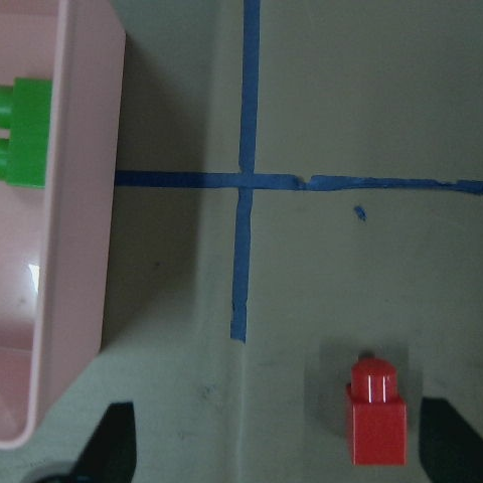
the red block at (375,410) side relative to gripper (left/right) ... right
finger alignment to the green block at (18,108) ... left 14 centimeters; up 12 centimeters
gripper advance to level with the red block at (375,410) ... 11 centimeters
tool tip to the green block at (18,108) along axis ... 12 centimeters
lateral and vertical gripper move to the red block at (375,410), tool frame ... right 7 centimeters; down 5 centimeters
